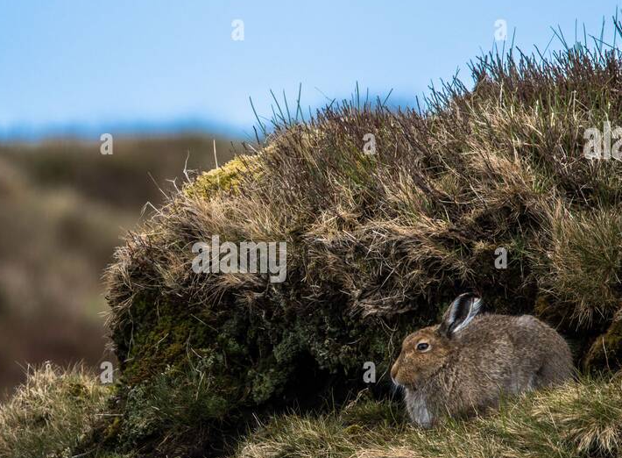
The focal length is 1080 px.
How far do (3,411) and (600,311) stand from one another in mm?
6532

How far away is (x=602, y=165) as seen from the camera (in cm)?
906

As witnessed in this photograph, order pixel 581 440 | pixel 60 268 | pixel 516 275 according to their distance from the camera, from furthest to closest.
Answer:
pixel 60 268 > pixel 516 275 > pixel 581 440

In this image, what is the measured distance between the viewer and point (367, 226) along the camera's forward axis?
29.8ft

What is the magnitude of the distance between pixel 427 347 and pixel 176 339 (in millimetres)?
2872

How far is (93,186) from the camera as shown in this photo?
45239mm

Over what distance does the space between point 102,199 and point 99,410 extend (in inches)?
1381

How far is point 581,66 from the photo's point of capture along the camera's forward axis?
1125 cm

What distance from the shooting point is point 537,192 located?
8.90m

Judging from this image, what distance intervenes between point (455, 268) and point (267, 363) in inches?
73.1

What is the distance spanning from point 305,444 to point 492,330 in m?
1.72

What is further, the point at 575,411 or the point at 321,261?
the point at 321,261

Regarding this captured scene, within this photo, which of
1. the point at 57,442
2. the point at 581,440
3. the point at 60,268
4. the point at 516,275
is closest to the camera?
the point at 581,440

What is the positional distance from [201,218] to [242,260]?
75 cm

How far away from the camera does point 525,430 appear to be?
24.1ft

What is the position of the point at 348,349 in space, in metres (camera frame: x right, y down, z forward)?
(0.31, 1.01, 9.04)

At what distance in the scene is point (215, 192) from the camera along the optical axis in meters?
11.0

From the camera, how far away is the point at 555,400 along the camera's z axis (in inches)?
294

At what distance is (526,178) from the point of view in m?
9.04

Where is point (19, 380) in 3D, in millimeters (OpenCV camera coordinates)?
(-7788, 4029, 28391)

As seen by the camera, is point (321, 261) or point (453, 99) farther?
point (453, 99)

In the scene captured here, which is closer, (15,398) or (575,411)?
(575,411)

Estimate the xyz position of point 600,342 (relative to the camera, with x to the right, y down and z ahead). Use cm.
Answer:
(215, 85, 818)
